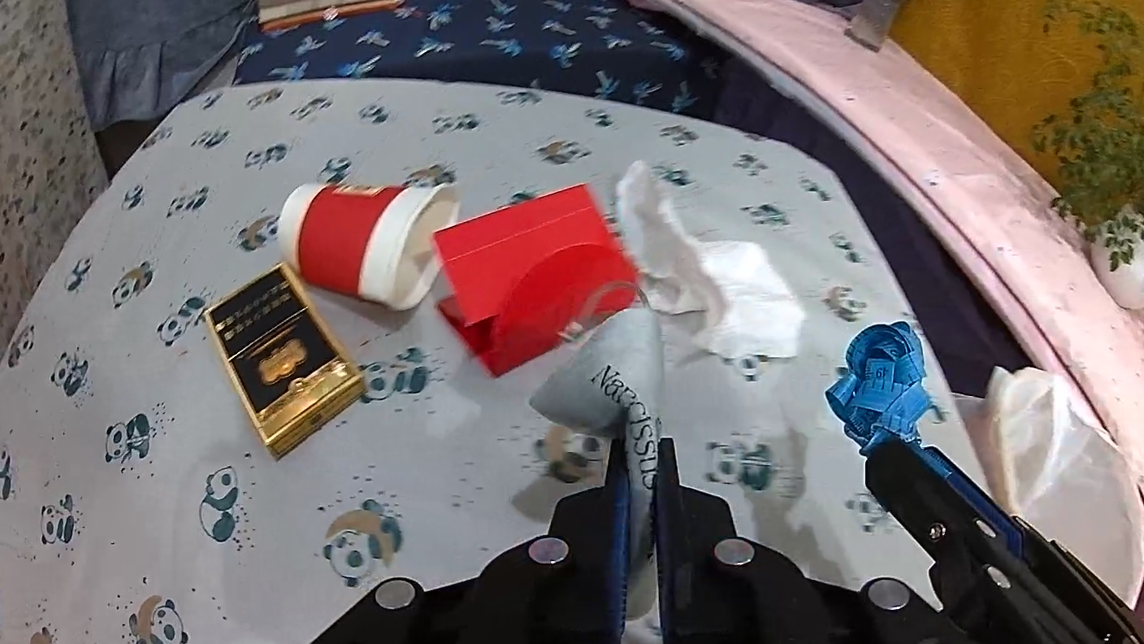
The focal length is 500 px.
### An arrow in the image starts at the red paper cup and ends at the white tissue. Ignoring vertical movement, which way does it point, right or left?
Right.

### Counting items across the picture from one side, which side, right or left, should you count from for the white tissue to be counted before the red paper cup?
Right.

